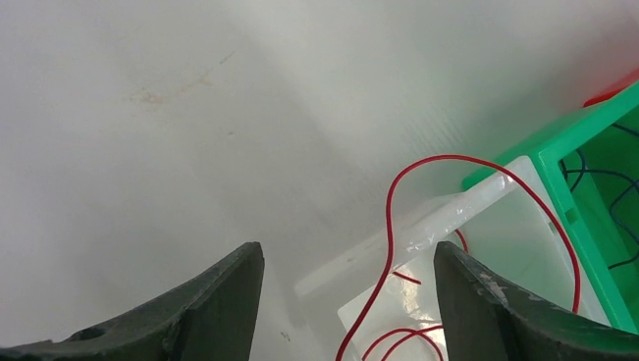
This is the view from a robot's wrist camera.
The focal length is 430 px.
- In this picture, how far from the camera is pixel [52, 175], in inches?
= 8.2
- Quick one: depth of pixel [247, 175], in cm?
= 23.1
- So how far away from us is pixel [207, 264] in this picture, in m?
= 0.220
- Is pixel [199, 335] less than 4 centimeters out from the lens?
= nope
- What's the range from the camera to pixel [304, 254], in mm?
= 233
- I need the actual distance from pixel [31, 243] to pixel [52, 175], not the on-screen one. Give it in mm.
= 33
